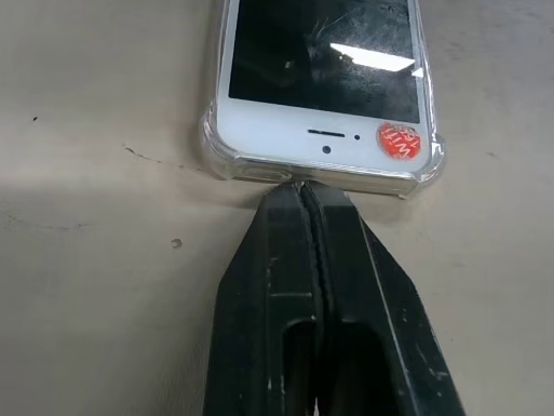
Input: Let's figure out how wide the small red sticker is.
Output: 12 mm
